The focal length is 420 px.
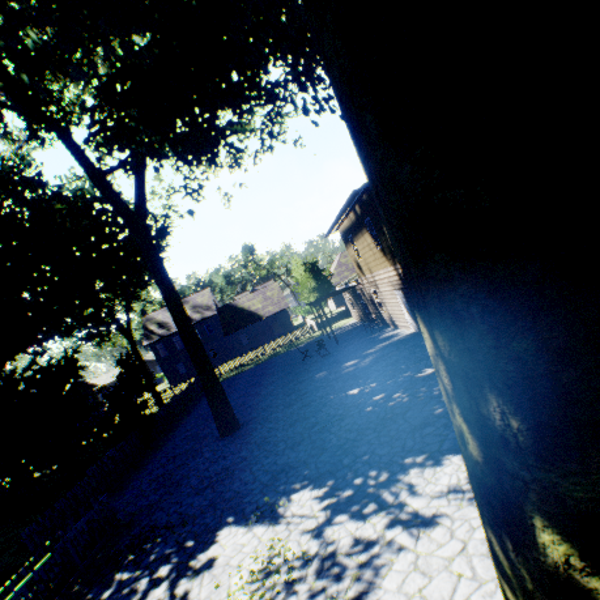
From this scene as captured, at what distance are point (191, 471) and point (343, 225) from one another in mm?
16772

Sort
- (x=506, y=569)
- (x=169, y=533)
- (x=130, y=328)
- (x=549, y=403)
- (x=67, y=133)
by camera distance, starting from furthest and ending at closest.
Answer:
(x=130, y=328), (x=67, y=133), (x=169, y=533), (x=506, y=569), (x=549, y=403)

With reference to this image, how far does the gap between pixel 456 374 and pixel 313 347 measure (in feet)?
101

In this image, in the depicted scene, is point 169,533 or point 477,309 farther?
point 169,533

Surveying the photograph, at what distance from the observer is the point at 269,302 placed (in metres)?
65.3

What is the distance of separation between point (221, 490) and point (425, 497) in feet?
21.9

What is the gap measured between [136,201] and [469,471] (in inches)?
711

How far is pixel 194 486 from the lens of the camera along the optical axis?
12806 millimetres

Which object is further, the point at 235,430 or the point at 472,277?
the point at 235,430

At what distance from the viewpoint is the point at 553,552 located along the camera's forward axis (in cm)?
177

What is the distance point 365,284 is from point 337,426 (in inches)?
629

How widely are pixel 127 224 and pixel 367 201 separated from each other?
10166 millimetres

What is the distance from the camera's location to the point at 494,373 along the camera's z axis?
179cm

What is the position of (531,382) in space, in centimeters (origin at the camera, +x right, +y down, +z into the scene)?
(98, 35, 165)

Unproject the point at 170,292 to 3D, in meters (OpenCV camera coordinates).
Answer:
(-5.13, -0.21, 17.64)

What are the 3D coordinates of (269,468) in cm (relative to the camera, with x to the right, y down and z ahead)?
(-79, 469, 1132)

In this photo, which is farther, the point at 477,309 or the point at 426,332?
the point at 426,332

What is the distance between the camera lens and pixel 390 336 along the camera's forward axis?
22.2 meters

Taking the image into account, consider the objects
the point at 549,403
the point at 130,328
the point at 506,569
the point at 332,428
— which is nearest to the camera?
the point at 549,403

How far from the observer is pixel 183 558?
858 cm

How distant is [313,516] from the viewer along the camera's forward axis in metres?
7.73

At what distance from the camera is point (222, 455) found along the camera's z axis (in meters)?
14.7

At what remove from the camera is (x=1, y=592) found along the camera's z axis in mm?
7898
